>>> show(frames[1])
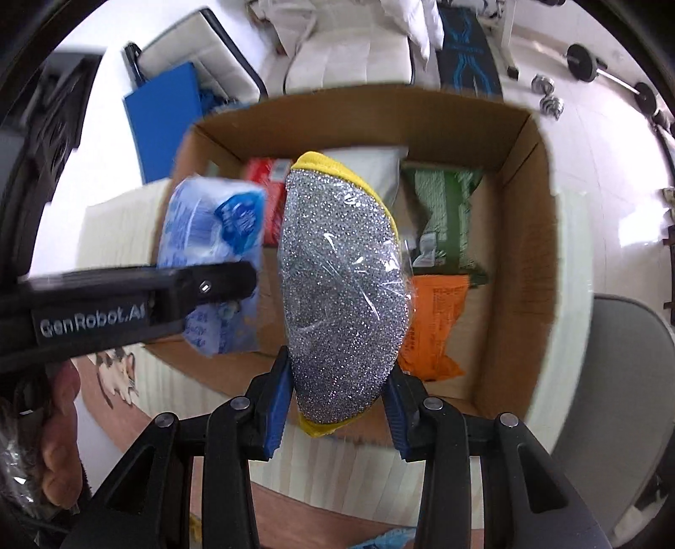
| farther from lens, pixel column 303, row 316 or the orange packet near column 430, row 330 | The orange packet near column 430, row 330 |
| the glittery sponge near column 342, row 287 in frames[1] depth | 3.6 inches |
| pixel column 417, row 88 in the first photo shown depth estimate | 5.5 inches |
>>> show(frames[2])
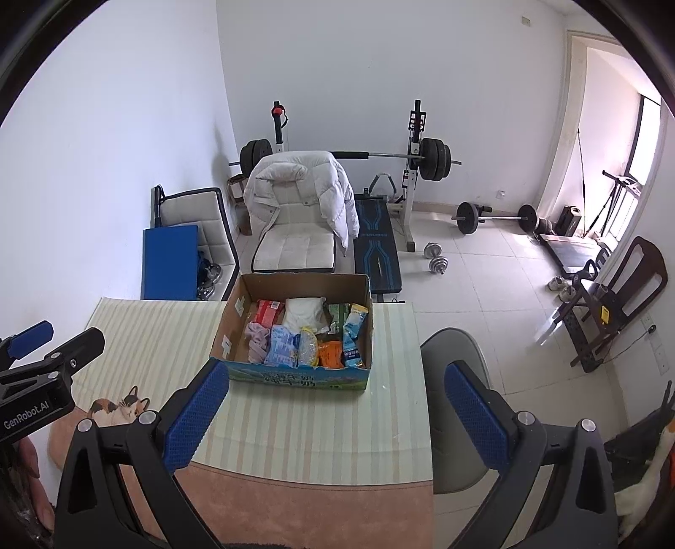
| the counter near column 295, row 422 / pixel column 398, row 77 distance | 81.9 inches |
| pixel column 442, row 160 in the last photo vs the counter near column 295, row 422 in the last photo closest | The counter near column 295, row 422 in the last photo |
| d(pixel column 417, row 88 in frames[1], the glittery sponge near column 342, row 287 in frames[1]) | 6.3 inches |
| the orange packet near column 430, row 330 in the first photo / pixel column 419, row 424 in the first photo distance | 5.1 inches |
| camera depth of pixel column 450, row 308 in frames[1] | 7.4 inches |
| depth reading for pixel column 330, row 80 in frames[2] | 57.1 inches |
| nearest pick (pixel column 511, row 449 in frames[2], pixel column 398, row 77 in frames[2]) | Pixel column 511, row 449 in frames[2] |
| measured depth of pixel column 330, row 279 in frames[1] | 3.6 inches |
